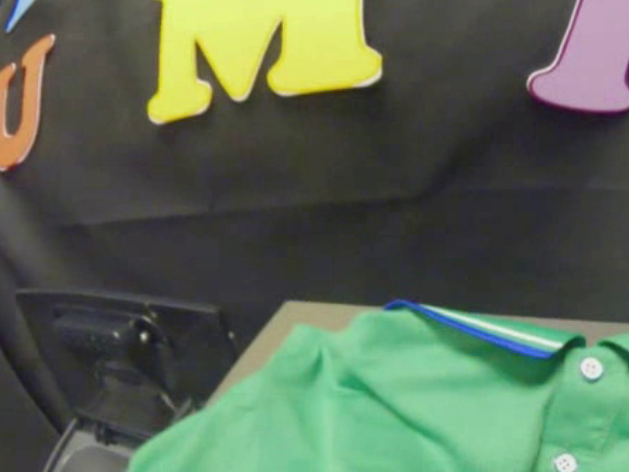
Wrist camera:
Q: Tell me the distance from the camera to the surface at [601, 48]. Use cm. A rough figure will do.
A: about 44 cm
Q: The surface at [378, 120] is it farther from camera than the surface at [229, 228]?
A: no
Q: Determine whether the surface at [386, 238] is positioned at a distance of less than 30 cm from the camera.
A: no
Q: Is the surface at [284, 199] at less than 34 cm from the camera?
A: no
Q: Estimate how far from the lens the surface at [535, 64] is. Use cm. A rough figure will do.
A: about 48 cm
